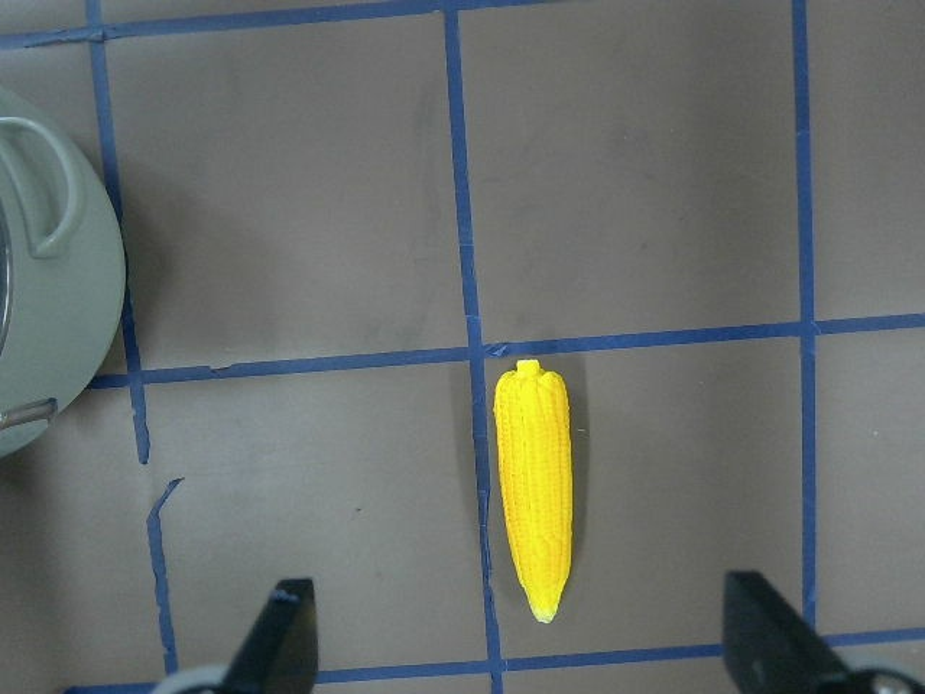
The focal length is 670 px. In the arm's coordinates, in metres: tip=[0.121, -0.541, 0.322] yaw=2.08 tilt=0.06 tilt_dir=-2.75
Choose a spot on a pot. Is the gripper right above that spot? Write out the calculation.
Pot: pixel (62, 259)
Where the gripper would land: (483, 407)
Offset right in the picture ≈ -0.236 m
Offset up in the picture ≈ 0.102 m
Picture right, in the arm's axes = (cos(yaw), sin(yaw)) = (cos(2.08), sin(2.08)) = (-0.487, 0.873)
Picture up, in the arm's axes = (-sin(yaw), cos(yaw)) = (-0.873, -0.487)
Move = offset right × picture right + offset up × picture up = -0.236 × (-0.487, 0.873) + 0.102 × (-0.873, -0.487) = (0.026, -0.256) m
Target = tip + move = (0.121, -0.541) + (0.026, -0.256) = (0.147, -0.797) m
Distance to move = √(0.026² + (-0.256)²) = 0.257 m
Lined up (within 0.02 m)? 0.257 ≥ 0.02, so no
